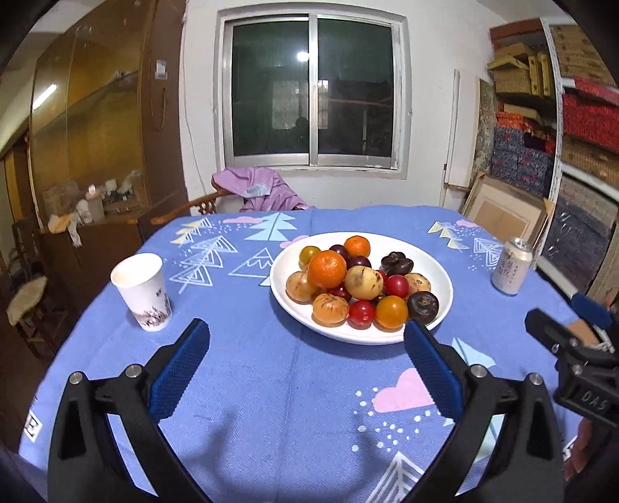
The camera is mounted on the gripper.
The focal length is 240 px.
Measured from the camera, the closer of the paper cup near (x=142, y=291) and the white plate near (x=441, y=306) is the paper cup.
Ranking the point at (x=422, y=293) and the counter near (x=248, y=387) by depth, the farther comes out as the point at (x=422, y=293).
Measured from the camera, the point at (x=319, y=399) is 19.5 centimeters away.
Between the paper cup near (x=142, y=291) and the white plate near (x=441, y=306), the distance is 36.4 centimeters.
A string stretched from the point at (x=366, y=73) to the counter near (x=248, y=387) would measure 165.1 centimeters.
Of the point at (x=125, y=334) and the point at (x=260, y=86), the camera is farther from the point at (x=260, y=86).
A straight line from the point at (x=369, y=144) to the point at (x=422, y=293) would be 139.4 centimeters long.
